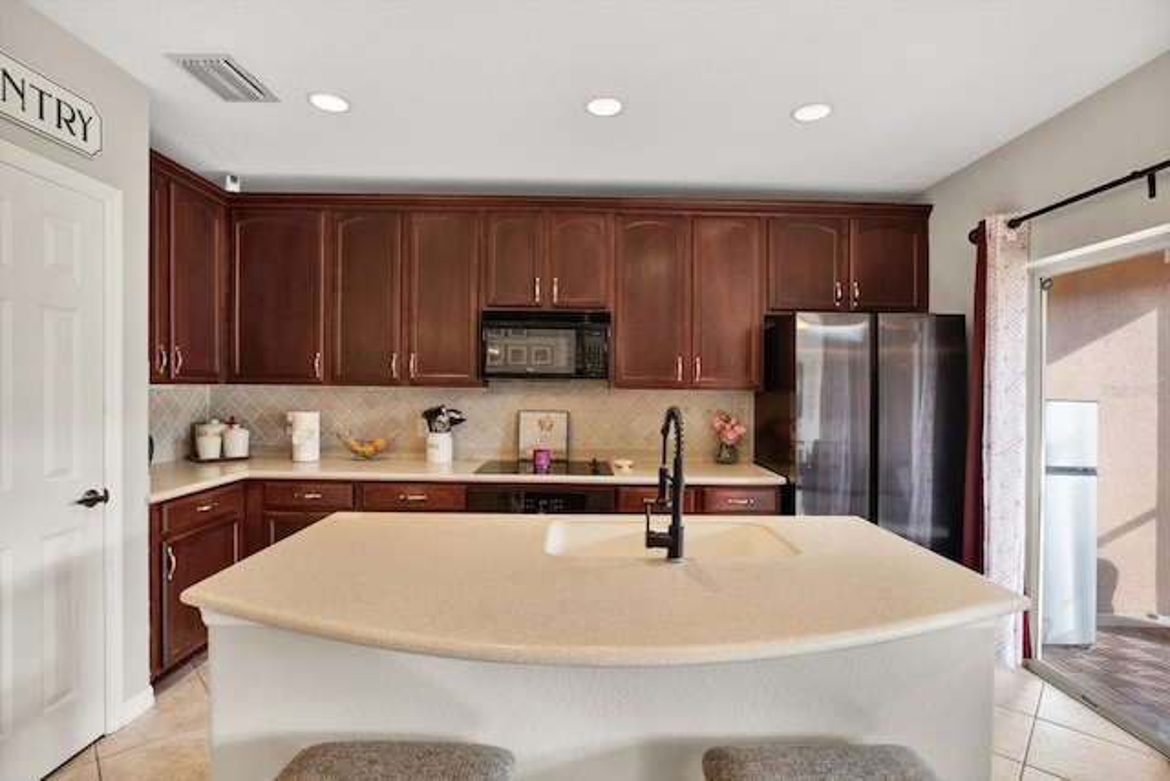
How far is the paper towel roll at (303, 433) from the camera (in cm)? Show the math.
Opposite edges: (303, 411), (304, 463)
True size ≈ 30.3 cm
Apparent size = √((304 − 303)² + (463 − 411)²) = 52 px
Focal length ≈ 590 px
Depth = focal length × true size / apparent size = 590 × 30.3 / 52 = 343.8 cm
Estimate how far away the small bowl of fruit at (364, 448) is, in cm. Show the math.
Opposite edges: (337, 437), (391, 440)
True size ≈ 32.4 cm
Apparent size = √((391 − 337)² + (440 − 437)²) = 54 px
Depth = focal length × true size / apparent size = 590 × 32.4 / 54 = 354.0 cm
